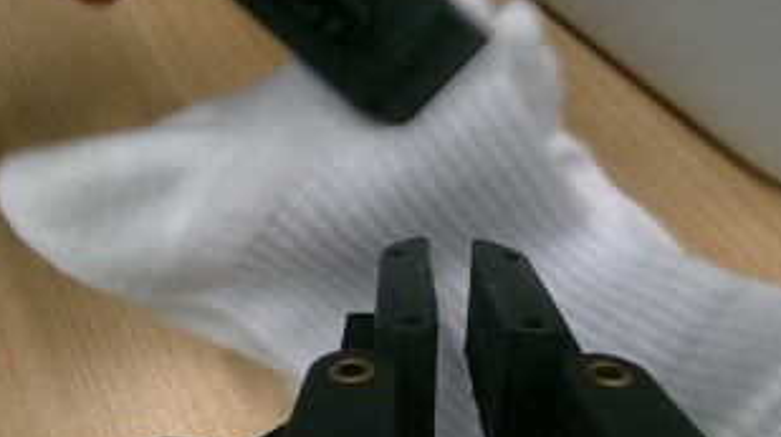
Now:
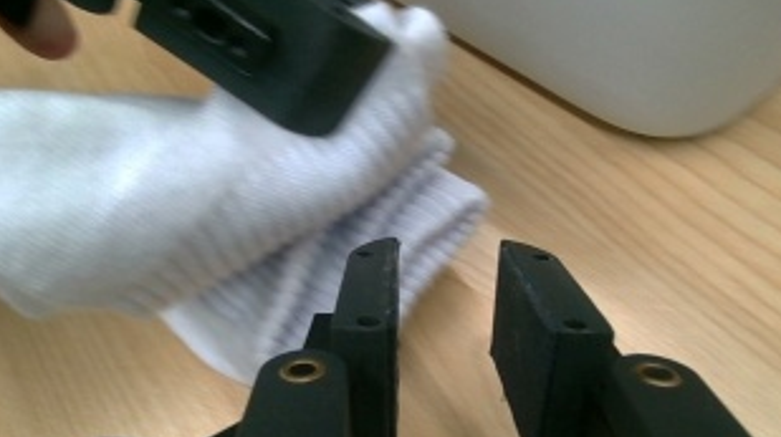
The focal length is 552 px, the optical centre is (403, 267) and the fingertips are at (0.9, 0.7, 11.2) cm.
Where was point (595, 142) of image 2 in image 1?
[741, 190]
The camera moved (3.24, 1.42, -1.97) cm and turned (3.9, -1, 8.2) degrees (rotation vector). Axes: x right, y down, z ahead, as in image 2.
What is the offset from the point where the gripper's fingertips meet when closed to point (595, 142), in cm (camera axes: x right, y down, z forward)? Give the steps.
Same point in image 1: (741, 190)
Lens distortion: small
Without the rotation = (741, 190) rotated by (-3.9, 1, -8.2) degrees = (739, 179)
Disparity in x = 739 − 595 = 144 px
Pixels from centre = 739 − 403 = 336 px
Depth = (focal length × move right − pixels from centre × move ahead) / disparity = (552 × 3.24 − 336 × (-1.97)) / 144 = (1788.48 − (-661.92)) / 144 = 2450.4 / 144 = 17.0 cm
Right of the camera = (x − centre x) × depth / focal length = (595 − 403) × 17.0 / 552 = 5.9 cm
Down from the camera = (y − centre y) × depth / focal length = (142 − 267) × 17.0 / 552 = -3.8 cm
From the fingertips = (right, down, depth) − fingertips = (5.9, -3.8, 17.0) − (0.9, 0.7, 11.2) = (5.0, -4.5, 5.8) cm
Is that point where the fingertips would close? no
